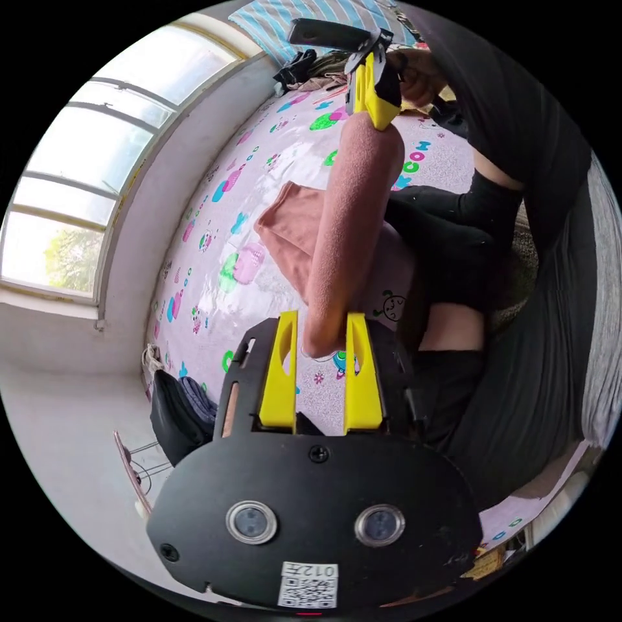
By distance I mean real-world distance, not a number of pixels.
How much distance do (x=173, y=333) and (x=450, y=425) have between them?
1355mm

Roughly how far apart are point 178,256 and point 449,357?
1.580 metres

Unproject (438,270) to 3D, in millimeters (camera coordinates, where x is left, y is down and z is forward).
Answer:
(-220, -79, 269)

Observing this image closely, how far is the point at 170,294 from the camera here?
109.2 cm

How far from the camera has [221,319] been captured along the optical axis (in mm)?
691

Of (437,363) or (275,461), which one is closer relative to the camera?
(275,461)

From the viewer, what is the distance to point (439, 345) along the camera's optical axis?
23.7cm

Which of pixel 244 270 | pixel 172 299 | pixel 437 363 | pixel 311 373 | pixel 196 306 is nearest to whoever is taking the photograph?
pixel 437 363

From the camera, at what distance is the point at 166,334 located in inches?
41.94

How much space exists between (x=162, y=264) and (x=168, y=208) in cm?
52.4

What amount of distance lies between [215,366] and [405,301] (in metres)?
0.737

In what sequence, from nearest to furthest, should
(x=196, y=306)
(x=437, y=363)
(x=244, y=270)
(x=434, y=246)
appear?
1. (x=437, y=363)
2. (x=434, y=246)
3. (x=244, y=270)
4. (x=196, y=306)

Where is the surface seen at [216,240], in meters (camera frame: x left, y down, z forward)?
(0.489, -0.378, 0.805)

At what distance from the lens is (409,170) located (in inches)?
14.92

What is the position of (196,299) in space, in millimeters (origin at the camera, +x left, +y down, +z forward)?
(608, -82, 835)

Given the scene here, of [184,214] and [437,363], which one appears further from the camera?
[184,214]

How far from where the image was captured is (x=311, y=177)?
545 millimetres

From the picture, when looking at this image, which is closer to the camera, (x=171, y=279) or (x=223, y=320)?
(x=223, y=320)

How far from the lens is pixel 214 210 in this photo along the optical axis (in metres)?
0.893

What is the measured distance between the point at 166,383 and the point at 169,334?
0.584 m

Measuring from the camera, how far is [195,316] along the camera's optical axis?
2.701 ft

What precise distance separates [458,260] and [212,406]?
91.7 centimetres

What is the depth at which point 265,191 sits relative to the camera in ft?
2.174
